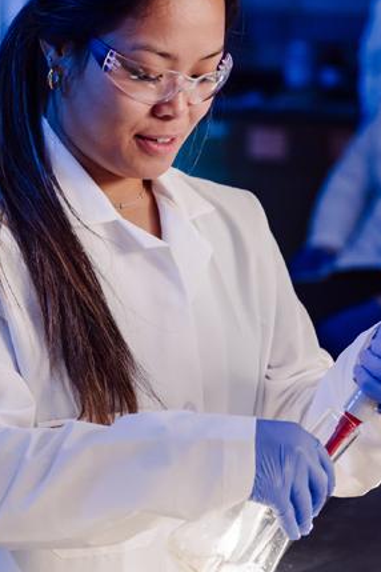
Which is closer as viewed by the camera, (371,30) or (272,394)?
(272,394)

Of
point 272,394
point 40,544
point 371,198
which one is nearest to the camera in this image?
point 40,544

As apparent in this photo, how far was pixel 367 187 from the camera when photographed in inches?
205

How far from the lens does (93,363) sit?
6.07 feet

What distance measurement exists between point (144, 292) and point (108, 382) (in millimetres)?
181

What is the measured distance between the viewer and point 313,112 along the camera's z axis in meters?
6.56

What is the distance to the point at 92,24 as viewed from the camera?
1.80 m

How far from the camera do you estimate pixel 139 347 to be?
6.45 ft

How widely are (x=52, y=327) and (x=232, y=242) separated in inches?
15.5

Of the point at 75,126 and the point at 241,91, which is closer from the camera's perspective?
the point at 75,126

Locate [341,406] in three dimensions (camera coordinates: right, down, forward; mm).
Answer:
(210, 166, 1967)

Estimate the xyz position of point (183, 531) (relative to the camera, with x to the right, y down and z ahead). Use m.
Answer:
(-0.01, 0.29, 1.66)

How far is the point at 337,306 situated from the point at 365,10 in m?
2.94

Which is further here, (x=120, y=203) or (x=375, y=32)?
(x=375, y=32)

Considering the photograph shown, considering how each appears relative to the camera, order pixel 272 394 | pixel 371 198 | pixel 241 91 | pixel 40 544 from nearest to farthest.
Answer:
1. pixel 40 544
2. pixel 272 394
3. pixel 371 198
4. pixel 241 91

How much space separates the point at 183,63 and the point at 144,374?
0.43 meters

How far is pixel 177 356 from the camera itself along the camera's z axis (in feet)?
6.52

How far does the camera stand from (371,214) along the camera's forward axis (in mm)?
5116

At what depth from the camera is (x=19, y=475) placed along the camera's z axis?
1.66 m

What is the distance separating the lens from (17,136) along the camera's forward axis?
6.30ft

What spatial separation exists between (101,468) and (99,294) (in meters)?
0.31

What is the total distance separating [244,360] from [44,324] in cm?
36

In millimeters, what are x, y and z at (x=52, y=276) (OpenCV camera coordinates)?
(-180, -12, 1852)
